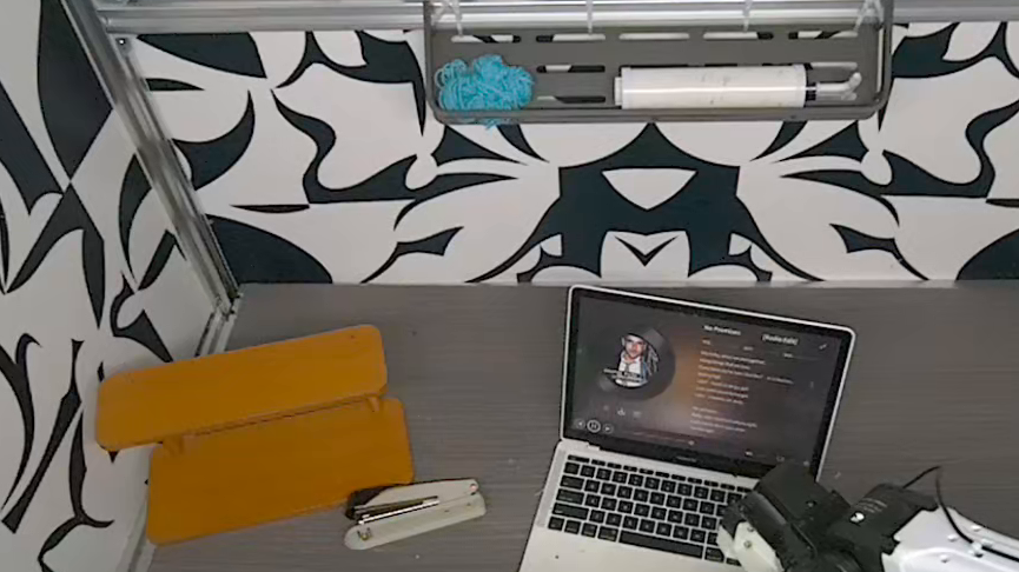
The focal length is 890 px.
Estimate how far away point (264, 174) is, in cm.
111.8
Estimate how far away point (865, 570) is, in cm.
62.3
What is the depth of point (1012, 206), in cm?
117.0
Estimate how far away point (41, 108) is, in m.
0.880
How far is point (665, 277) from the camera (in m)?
1.239
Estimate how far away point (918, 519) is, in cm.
61.9
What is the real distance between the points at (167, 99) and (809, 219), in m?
0.801
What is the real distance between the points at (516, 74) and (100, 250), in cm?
50.3
